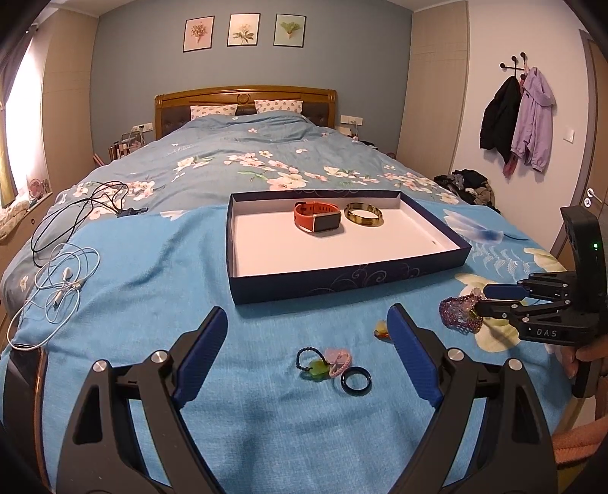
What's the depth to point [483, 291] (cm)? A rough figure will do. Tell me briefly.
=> Point [483, 291] has a depth from the camera of 22 cm.
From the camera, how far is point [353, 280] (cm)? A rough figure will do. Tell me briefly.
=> Relative to the camera, point [353, 280] sits at a depth of 22 cm.
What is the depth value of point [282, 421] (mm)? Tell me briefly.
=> Point [282, 421] is at a depth of 116 mm.
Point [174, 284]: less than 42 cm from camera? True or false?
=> true
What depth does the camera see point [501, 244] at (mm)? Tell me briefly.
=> The distance from the camera to point [501, 244] is 340 mm.
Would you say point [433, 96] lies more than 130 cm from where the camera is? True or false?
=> true
